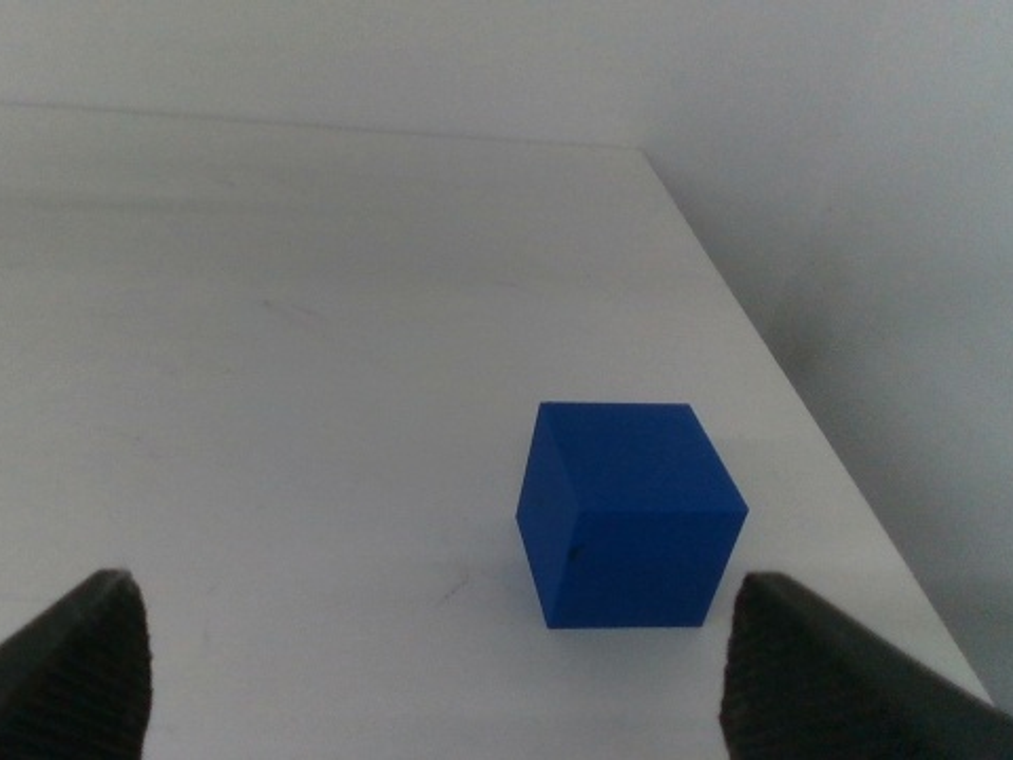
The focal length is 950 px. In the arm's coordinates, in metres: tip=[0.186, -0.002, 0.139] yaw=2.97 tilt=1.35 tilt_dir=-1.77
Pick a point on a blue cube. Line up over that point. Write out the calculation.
Blue cube: pixel (634, 509)
Where the gripper would land: below the image
Error right in the image ≈ 0.070 m
Error up in the image ≈ 0.126 m
Image right, in the arm's axes = (cos(yaw), sin(yaw)) = (cos(2.97), sin(2.97)) = (-0.985, 0.171)
Image up, in the arm's axes = (-sin(yaw), cos(yaw)) = (-0.171, -0.985)
Move = error right × image right + error up × image up = 0.070 × (-0.985, 0.171) + 0.126 × (-0.171, -0.985) = (-0.090, -0.112) m
New position = tip + move = (0.186, -0.002) + (-0.090, -0.112) = (0.096, -0.114) m
Length of the move = √((-0.090)² + (-0.112)²) = 0.144 m
Lined up to begin with (within 0.02 m)? 0.144 ≥ 0.02, so no
